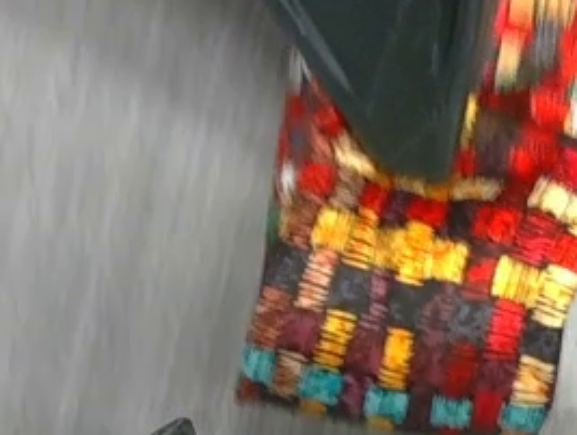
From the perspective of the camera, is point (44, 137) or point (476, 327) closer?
point (476, 327)

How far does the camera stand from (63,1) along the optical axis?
7.24 inches

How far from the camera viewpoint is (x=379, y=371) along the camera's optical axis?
15.1 cm

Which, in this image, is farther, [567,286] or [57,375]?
[57,375]

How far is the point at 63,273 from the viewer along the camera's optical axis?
0.572 ft

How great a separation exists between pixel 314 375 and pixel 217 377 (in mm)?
23

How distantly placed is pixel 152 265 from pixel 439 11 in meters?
0.077

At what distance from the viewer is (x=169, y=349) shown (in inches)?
6.67

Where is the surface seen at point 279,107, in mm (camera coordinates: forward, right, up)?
(175, -1, 21)

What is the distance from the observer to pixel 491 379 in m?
0.148

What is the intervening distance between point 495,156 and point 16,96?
0.094 metres

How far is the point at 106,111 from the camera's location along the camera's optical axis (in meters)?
0.179

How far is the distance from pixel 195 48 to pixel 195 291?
0.157ft

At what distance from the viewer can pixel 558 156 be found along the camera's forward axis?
151 mm

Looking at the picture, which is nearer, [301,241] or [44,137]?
[301,241]

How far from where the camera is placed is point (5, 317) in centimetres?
17.4

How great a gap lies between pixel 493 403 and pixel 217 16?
93 millimetres

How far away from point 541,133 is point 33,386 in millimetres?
107

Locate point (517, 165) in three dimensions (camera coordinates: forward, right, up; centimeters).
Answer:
(15.1, 4.1, 1.0)

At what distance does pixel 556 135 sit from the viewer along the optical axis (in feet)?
0.494

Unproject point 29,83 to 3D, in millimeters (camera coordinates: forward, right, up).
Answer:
(182, -49, 25)
